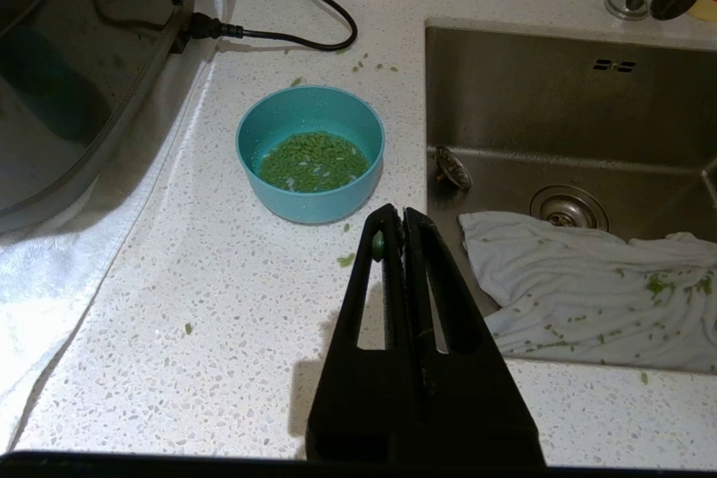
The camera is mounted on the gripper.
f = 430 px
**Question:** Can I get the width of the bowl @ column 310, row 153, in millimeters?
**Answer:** ~104 mm

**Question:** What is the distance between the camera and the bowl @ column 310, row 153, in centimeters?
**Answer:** ~34.2 cm

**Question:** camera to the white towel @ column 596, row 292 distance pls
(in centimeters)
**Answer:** ~49.4 cm

